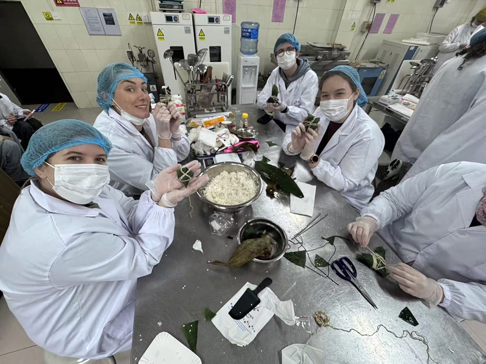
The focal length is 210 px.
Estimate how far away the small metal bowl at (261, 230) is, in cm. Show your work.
Edge pixels: (237, 239), (287, 239)
True span ≈ 28.6 cm
Span in pixels = 287 - 237 = 50 px
Depth = focal length × true span / span in pixels = 210 × 28.6 / 50 = 120.1 cm
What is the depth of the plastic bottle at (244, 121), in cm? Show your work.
Edge pixels: (244, 112), (244, 129)
True span ≈ 17.4 cm
Span in pixels = 129 - 112 = 17 px
Depth = focal length × true span / span in pixels = 210 × 17.4 / 17 = 214.9 cm
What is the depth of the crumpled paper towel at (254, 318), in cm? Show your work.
Edge pixels: (277, 296), (230, 343)
True span ≈ 27.7 cm
Span in pixels = √((277 - 230)² + (343 - 296)²) = 66 px
Depth = focal length × true span / span in pixels = 210 × 27.7 / 66 = 88.1 cm
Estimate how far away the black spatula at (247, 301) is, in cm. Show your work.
Edge pixels: (270, 277), (232, 318)
True span ≈ 24.0 cm
Span in pixels = √((270 - 232)² + (318 - 277)²) = 56 px
Depth = focal length × true span / span in pixels = 210 × 24.0 / 56 = 90.0 cm
